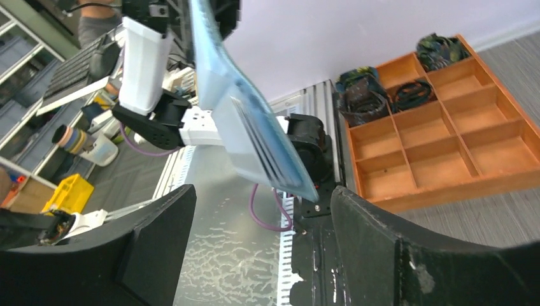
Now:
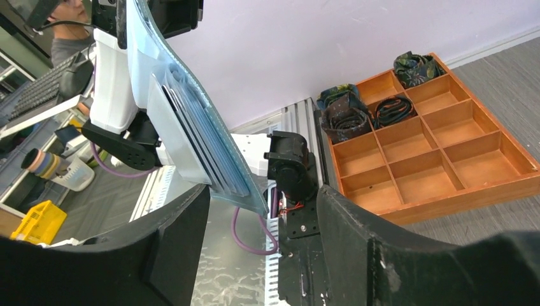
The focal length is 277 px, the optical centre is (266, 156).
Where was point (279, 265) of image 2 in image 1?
[293, 241]
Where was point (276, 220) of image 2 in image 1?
[291, 199]
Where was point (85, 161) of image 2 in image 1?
[109, 137]
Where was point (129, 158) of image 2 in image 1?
[155, 138]
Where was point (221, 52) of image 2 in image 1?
[241, 33]
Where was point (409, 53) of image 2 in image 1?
[434, 35]
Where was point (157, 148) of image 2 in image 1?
[180, 129]
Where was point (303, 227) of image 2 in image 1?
[317, 207]
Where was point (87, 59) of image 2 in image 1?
[113, 41]
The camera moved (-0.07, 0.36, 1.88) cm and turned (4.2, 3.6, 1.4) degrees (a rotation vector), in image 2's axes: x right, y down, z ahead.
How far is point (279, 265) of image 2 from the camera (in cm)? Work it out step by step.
In image 1: (293, 241)
Lens distortion: small
Without the rotation = (293, 241) rotated by (-4.2, -3.6, -1.4) degrees = (278, 263)
Shift in y = 263 - 265 = -2 px, too small to triangulate
Estimated depth ≈ 48.8 cm
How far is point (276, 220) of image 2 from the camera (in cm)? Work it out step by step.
In image 1: (291, 199)
Lens distortion: small
Without the rotation = (291, 199) rotated by (-4.2, -3.6, -1.4) degrees = (275, 219)
Shift in x = 275 - 276 = -1 px, too small to triangulate
Estimated depth ≈ 55.5 cm
